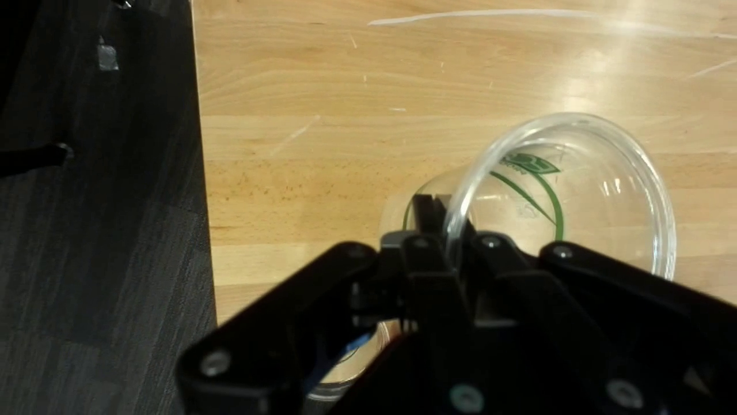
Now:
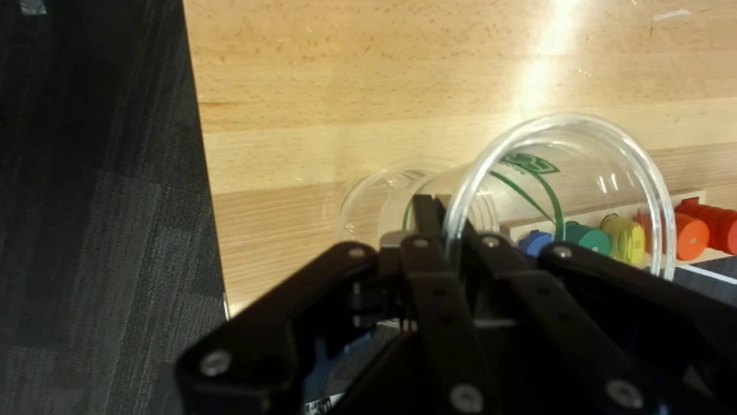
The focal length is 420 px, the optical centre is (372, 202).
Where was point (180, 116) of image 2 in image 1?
hidden
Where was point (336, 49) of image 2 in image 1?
[306, 192]
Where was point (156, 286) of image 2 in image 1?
[187, 301]
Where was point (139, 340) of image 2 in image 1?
[169, 346]
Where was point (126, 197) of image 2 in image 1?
[168, 223]
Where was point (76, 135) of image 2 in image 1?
[132, 169]
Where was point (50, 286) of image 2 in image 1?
[100, 293]
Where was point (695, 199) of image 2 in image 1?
hidden
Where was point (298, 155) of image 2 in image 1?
[276, 262]
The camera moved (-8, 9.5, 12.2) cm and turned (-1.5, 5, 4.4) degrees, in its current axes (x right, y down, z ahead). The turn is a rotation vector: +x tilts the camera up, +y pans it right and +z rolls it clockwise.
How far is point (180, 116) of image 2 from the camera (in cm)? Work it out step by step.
Match in image 1: hidden, so can't triangulate
Depth ≈ 108.8 cm
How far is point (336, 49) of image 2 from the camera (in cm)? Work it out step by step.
Match in image 1: (306, 192)
Lens distortion: small
With the camera's turn undone = (306, 192) rotated by (1.5, -5, -4.4) degrees = (267, 187)
Disparity in y = 187 - 49 = 138 px
Pixels from centre = 187 - 202 = -15 px
Depth = (focal length * move down - pixels from centre * move ahead) / disparity = (420 * 9.5 - (-15) * 12.2) / 138 = (3990 - (-183)) / 138 = 4173 / 138 = 30.2 cm
